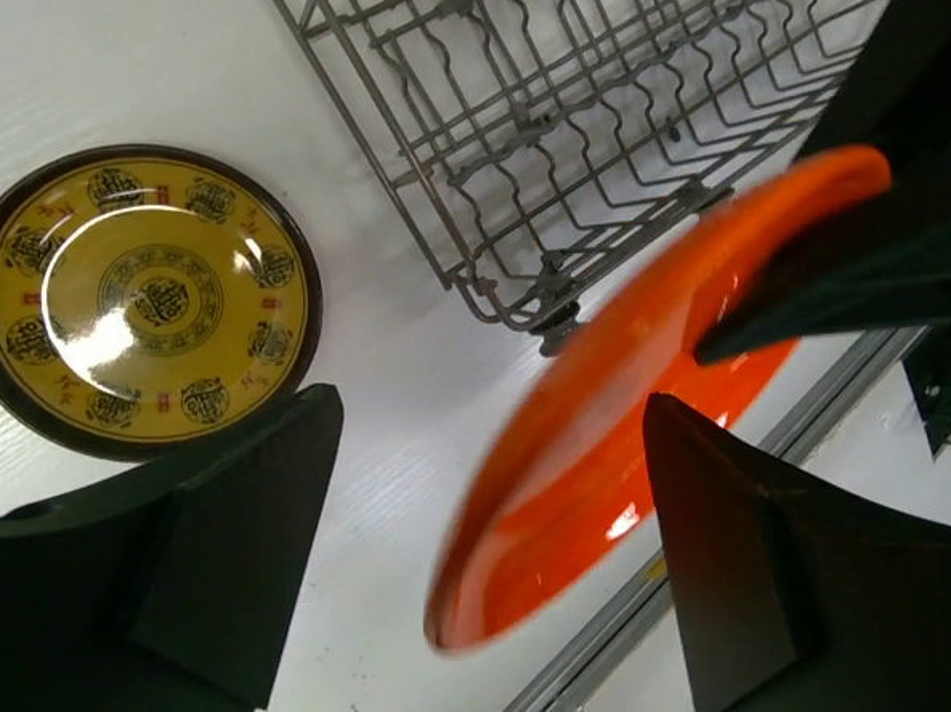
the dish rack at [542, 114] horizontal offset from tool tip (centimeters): 2.2 right
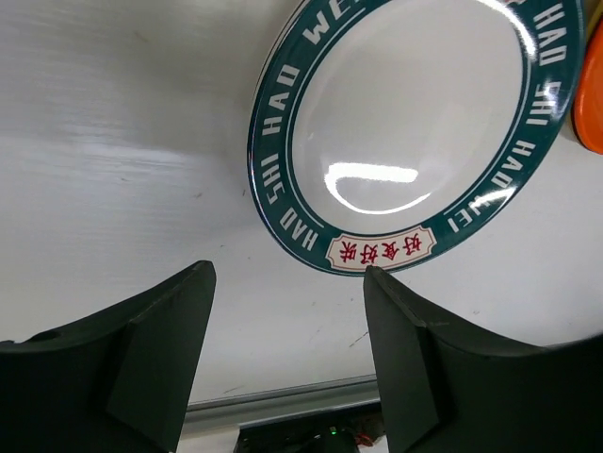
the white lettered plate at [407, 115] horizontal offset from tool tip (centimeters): 6.3 right
